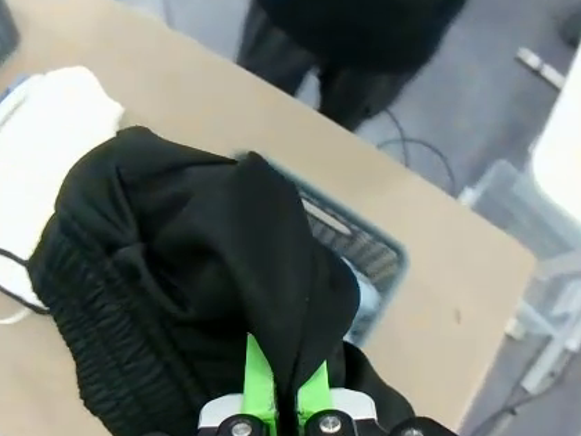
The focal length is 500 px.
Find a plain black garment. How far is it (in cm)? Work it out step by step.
Position in the image: (354, 94)
Endpoints: (243, 38), (390, 106)
Size in the image = √((390 − 243)² + (106 − 38)²) = 162 px
Actual size ≈ 31.7 cm
Depth = focal length × actual size ÷ size in the image = 500 × 31.7 ÷ 162 = 97.8 cm
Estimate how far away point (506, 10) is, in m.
1.936
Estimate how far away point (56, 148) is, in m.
0.562
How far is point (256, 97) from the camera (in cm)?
67.4
